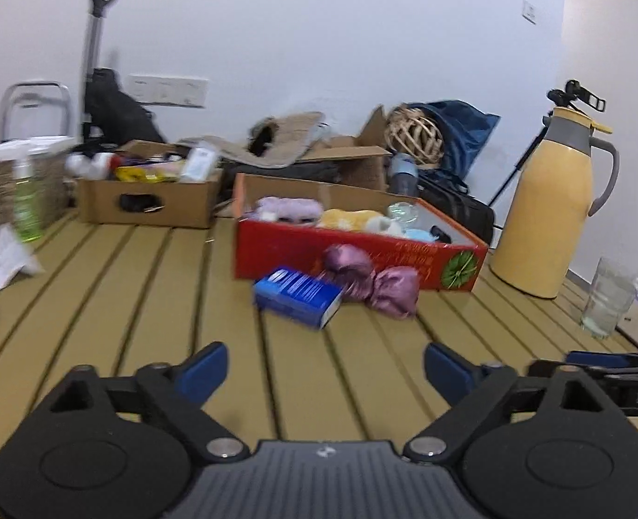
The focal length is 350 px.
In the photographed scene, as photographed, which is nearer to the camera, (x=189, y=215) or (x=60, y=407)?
(x=60, y=407)

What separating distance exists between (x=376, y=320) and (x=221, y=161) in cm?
45.7

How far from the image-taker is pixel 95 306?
0.916 ft

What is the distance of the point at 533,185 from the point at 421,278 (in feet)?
0.83

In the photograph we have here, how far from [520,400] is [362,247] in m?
0.31

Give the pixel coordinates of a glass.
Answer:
(608, 296)

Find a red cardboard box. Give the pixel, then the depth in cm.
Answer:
(393, 252), 39.9 cm

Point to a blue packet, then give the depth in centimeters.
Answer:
(297, 295), 32.5 centimeters

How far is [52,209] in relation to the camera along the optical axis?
407 mm

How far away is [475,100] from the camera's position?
1.12m

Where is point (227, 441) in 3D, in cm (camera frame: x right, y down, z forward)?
(-1.9, 3.7, 6.1)

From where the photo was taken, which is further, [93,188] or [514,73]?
[514,73]

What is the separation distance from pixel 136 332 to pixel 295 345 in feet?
0.46

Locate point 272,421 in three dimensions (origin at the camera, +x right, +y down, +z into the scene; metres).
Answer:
(-0.032, 0.111, 0.218)

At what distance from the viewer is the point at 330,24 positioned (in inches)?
36.00

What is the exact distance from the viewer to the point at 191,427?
2.58 inches

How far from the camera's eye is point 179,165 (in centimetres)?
56.8

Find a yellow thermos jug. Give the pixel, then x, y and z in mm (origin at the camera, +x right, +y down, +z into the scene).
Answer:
(551, 208), at (357, -79, 443)

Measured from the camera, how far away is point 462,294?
0.45 metres

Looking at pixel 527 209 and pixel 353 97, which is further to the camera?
pixel 353 97

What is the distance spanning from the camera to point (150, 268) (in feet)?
1.20
